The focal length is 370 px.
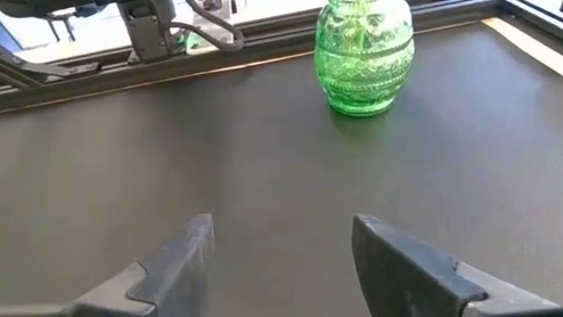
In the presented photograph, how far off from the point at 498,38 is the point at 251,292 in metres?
0.345

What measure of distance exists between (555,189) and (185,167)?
24.1 cm

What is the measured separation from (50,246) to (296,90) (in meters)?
0.234

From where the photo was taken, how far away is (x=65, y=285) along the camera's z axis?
208mm

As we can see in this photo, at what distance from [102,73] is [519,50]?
41.0 centimetres

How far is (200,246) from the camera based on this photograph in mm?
81

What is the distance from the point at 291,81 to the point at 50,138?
0.234 meters

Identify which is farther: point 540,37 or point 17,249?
point 540,37

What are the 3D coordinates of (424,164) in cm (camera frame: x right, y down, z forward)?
(9.5, 0.4, 25.4)

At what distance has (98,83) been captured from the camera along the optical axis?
38.9 cm

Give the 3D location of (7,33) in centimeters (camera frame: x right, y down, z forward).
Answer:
(-215.6, -98.3, 275.9)

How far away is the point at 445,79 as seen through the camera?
1.088ft

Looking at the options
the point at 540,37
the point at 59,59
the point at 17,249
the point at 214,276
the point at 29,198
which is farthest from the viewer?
the point at 59,59

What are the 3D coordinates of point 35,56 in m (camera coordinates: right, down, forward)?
(-0.349, -0.145, 0.501)

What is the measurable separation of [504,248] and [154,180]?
0.741 feet

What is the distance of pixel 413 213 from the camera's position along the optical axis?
225 mm

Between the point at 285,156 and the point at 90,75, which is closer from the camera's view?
the point at 285,156

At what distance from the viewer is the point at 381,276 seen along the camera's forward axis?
0.089m

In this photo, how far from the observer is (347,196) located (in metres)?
0.240

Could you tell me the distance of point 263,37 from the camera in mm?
400

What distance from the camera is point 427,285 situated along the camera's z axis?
0.071m

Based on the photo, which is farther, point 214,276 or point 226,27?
point 226,27

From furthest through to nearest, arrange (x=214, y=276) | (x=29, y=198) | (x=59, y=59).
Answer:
(x=59, y=59), (x=29, y=198), (x=214, y=276)
